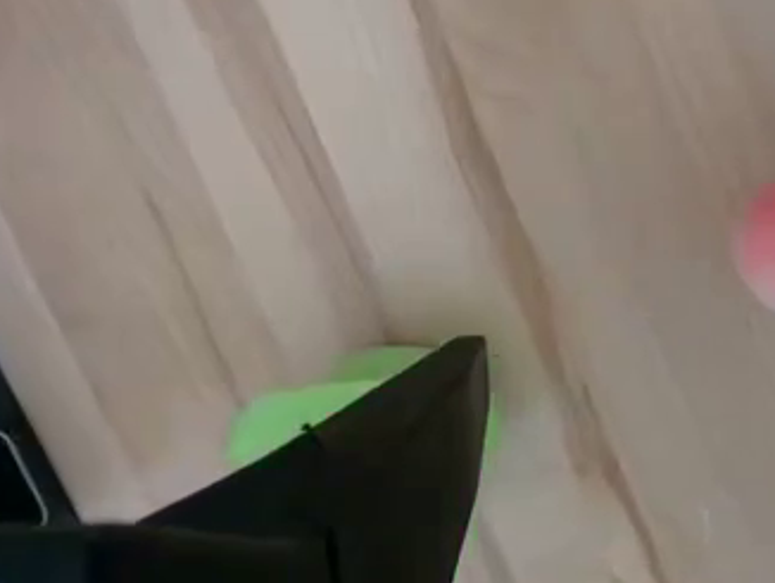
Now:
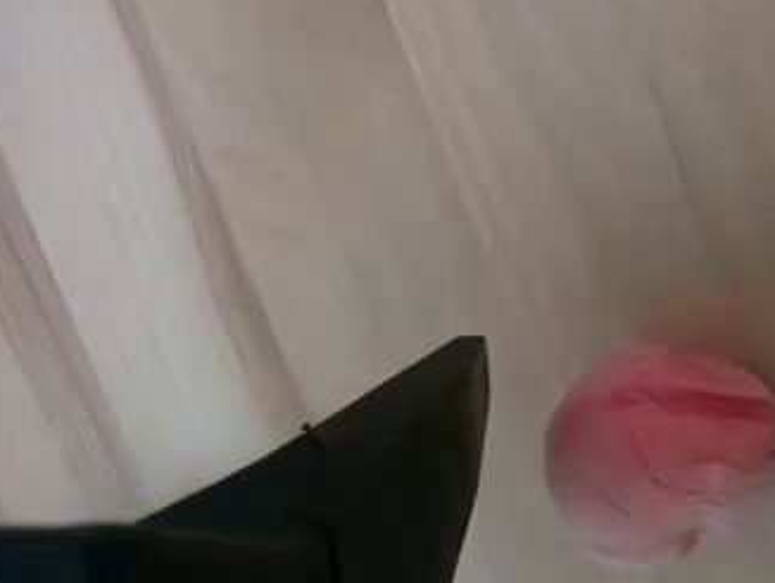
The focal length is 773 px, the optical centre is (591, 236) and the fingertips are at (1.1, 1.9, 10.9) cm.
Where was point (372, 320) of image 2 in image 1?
[587, 177]
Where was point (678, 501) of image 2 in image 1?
out of view
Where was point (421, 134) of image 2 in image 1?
[632, 34]
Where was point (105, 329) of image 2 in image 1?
[365, 183]
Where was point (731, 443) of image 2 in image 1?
out of view
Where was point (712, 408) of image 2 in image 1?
out of view
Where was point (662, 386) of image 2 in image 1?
out of view
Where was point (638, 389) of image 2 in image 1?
out of view
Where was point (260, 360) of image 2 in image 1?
[492, 205]
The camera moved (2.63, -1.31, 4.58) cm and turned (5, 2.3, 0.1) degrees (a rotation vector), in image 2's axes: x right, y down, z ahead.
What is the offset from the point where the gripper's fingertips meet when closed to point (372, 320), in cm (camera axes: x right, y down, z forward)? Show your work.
In image 1: (587, 177)
Lens distortion: small
With the camera's turn undone = (587, 177) rotated by (-5, -2.3, -0.1) degrees = (556, 245)
Parallax in x = 556 - 372 = 184 px
Pixels from centre = 556 - 591 = -35 px
Depth = (focal length * move right - pixels from centre * move ahead) / parallax = (773 * 2.63 - (-35) * 4.58) / 184 = (2032.99 - (-160.3)) / 184 = 2193.29 / 184 = 11.9 cm
Right of the camera = (x - centre x) * depth / focal length = (372 - 591) * 11.9 / 773 = -3.4 cm
Down from the camera = (y - centre y) * depth / focal length = (320 - 236) * 11.9 / 773 = 1.3 cm
Offset = (right, down, depth) - fingertips = (-3.4, 1.3, 11.9) - (1.1, 1.9, 10.9) = (-4.5, -0.6, 1.0) cm
Between the fingers? maybe
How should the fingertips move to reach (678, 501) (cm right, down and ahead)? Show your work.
In image 1: out of view, so can't triangulate
Depth: about 9.0 cm
Right of the camera = (x - centre x) * depth / focal length = (678 - 591) * 9.0 / 773 = 1.0 cm
Down from the camera = (y - centre y) * depth / focal length = (501 - 236) * 9.0 / 773 = 3.1 cm
Offset = (right, down, depth) - fingertips = (1.0, 3.1, 9.0) - (1.1, 1.9, 10.9) = (-0.1, 1.2, -1.9) cm
Between the fingers? yes
